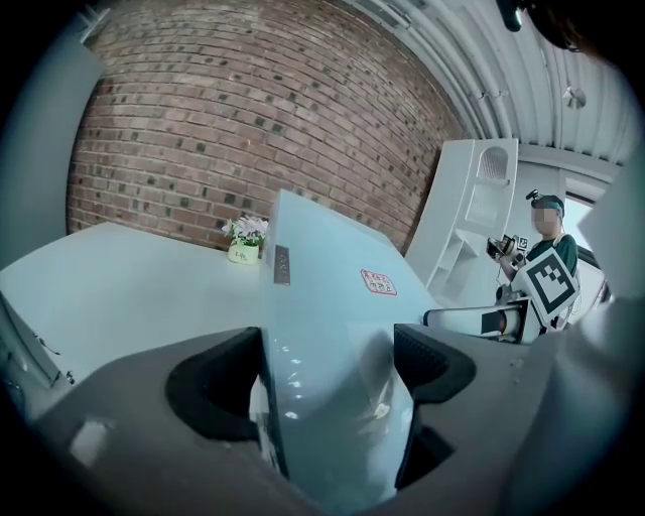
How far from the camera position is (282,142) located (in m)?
0.547

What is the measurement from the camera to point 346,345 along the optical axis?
72 mm

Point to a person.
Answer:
[568,251]

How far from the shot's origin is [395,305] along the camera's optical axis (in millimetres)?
111

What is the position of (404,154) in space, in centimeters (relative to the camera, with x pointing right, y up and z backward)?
(50.9, 64.0, -79.0)

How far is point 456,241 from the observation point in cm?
88.6

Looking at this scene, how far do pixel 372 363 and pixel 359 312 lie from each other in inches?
1.24

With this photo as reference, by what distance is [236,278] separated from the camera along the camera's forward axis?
46.9 cm

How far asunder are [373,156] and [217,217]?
2.732 ft

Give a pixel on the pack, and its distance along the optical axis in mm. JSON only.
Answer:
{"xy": [323, 301], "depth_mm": 86}

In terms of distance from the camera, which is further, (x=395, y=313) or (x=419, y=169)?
(x=419, y=169)

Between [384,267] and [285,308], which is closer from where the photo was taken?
[285,308]

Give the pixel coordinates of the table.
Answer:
[122, 278]

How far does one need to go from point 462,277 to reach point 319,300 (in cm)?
197.2

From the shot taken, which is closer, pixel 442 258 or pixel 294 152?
pixel 294 152

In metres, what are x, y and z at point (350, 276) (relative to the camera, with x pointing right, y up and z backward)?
(0.019, -0.015, -0.109)

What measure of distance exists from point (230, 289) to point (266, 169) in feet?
1.620

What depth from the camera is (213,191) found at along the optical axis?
1.693ft

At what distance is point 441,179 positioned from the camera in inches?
33.20

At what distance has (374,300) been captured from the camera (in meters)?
0.105
